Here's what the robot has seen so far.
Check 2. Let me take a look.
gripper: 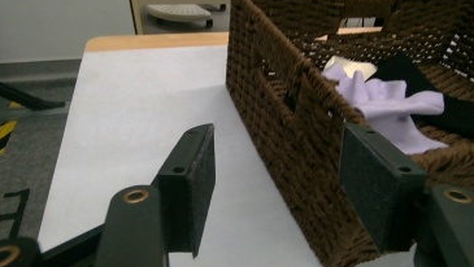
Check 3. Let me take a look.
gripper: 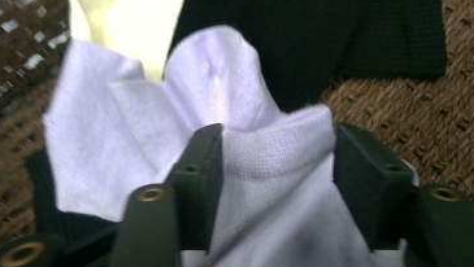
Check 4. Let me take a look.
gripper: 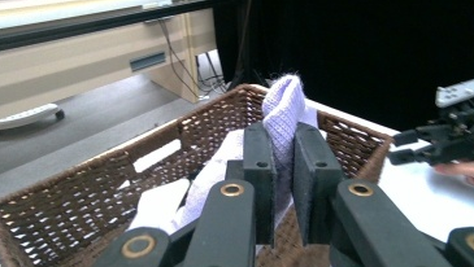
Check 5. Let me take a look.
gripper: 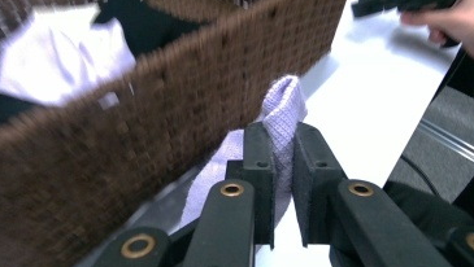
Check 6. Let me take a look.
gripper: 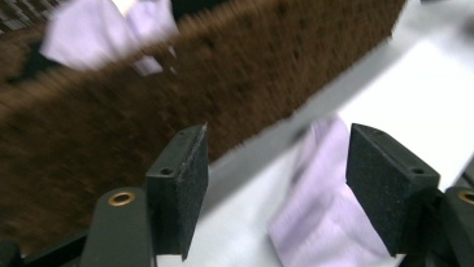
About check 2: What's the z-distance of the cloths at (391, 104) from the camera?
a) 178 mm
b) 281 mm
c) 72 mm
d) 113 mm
b) 281 mm
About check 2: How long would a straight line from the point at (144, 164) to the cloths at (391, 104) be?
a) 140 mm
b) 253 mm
b) 253 mm
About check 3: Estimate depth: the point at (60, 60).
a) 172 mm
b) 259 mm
a) 172 mm
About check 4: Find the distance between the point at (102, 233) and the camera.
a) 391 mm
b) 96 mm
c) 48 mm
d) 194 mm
a) 391 mm
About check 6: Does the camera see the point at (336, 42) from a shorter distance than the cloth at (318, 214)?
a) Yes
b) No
b) No
